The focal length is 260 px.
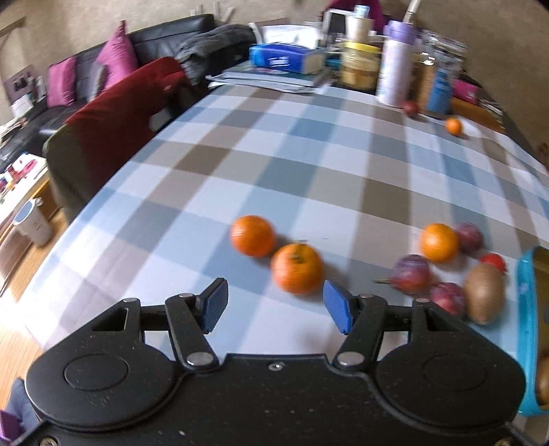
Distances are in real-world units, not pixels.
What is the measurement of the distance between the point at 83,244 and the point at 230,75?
531mm

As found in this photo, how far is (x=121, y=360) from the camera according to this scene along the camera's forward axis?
52 millimetres

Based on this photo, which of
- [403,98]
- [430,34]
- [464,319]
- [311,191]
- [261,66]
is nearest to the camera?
[464,319]

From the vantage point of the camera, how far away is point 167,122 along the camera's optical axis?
533 mm

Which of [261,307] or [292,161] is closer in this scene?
[261,307]

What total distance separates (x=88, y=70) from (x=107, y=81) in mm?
687

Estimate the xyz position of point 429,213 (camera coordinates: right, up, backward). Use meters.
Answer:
(0.190, 0.012, -0.279)

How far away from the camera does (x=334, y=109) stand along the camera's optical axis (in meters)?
0.449

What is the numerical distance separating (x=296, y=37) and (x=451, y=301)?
641mm

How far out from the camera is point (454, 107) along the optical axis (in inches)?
18.84

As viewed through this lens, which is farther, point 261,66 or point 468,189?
point 261,66

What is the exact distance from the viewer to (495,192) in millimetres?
308

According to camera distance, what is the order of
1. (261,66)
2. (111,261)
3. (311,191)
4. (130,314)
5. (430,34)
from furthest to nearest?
(261,66), (430,34), (311,191), (111,261), (130,314)

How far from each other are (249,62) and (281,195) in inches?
20.87

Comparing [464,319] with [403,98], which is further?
[403,98]

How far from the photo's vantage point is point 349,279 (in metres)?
0.229

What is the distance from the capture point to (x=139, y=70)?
45.4 centimetres

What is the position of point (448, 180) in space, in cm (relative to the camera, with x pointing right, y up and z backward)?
(26.0, 6.5, -32.1)

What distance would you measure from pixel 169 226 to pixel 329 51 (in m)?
0.714

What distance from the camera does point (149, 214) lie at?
0.286 meters

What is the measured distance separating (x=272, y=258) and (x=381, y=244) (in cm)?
11.4

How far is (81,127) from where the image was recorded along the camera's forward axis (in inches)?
12.86

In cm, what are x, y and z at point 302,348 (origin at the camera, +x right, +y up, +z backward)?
(2.1, -10.1, -19.0)
